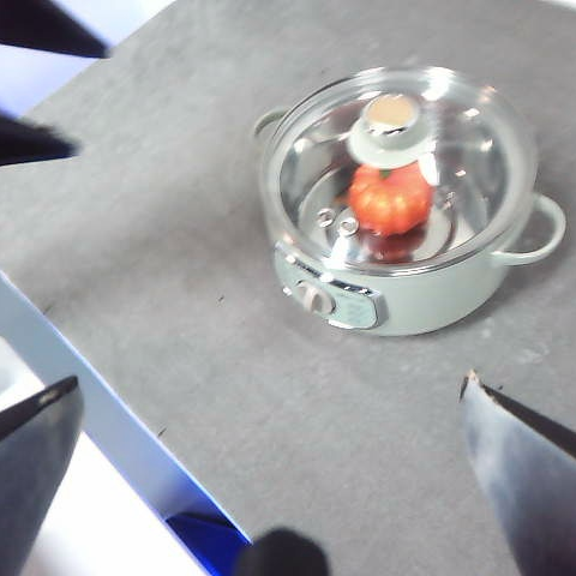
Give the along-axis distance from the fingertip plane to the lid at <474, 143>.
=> 15.9 inches.
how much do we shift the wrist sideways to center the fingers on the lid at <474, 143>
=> 7.4 inches to the right.
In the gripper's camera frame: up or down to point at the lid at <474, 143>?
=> Up.
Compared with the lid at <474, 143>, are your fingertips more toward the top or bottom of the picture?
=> Bottom.
